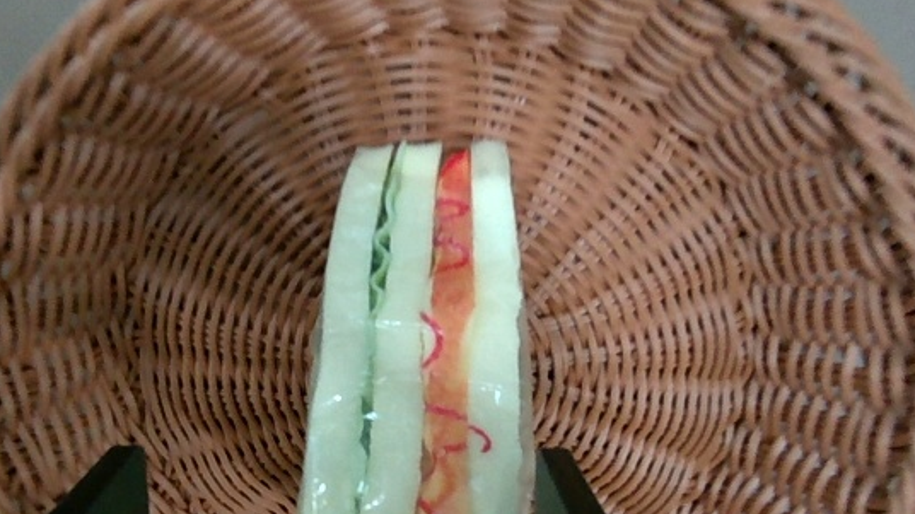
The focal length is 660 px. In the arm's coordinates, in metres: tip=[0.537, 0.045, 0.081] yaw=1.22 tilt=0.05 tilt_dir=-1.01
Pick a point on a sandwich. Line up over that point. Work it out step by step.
Sandwich: pixel (417, 393)
Going straight down, the gripper lands at: (346, 458)
Offset right in the image ≈ 0.017 m
Offset up in the image ≈ 0.018 m
Image right, in the arm's axes = (cos(yaw), sin(yaw)) = (cos(1.22), sin(1.22)) = (0.344, 0.939)
Image up, in the arm's axes = (-sin(yaw), cos(yaw)) = (-0.939, 0.344)
Move = offset right * image right + offset up * image up = 0.017 * (0.344, 0.939) + 0.018 * (-0.939, 0.344) = (-0.011, 0.022) m
Goal = tip + move = (0.537, 0.045) + (-0.011, 0.022) = (0.526, 0.067) m
Distance to move = sqrt((-0.011)^2 + 0.022^2) = 0.025 m
Lined up before moving (within 0.02 m)? 0.025 >= 0.02, so no
